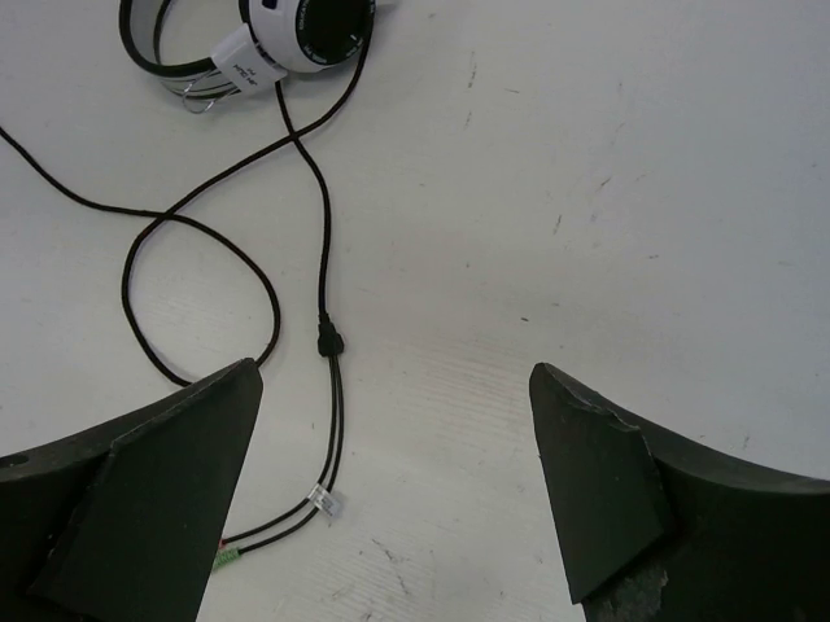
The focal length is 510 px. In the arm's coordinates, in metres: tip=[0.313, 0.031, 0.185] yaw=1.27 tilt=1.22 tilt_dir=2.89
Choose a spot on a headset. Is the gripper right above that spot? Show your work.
Headset: pixel (283, 38)
Going straight down, the gripper lands at: (437, 435)
Offset right in the image ≈ -0.095 m
Offset up in the image ≈ 0.249 m
Image right, in the arm's axes = (cos(yaw), sin(yaw)) = (cos(1.27), sin(1.27)) = (0.296, 0.955)
Image up, in the arm's axes = (-sin(yaw), cos(yaw)) = (-0.955, 0.296)
Move = offset right × image right + offset up × image up = -0.095 × (0.296, 0.955) + 0.249 × (-0.955, 0.296) = (-0.266, -0.017) m
New position = tip + move = (0.313, 0.031) + (-0.266, -0.017) = (0.047, 0.014) m
Distance to move = √((-0.266)² + (-0.017)²) = 0.267 m
Lined up (within 0.02 m)? 0.267 ≥ 0.02, so no
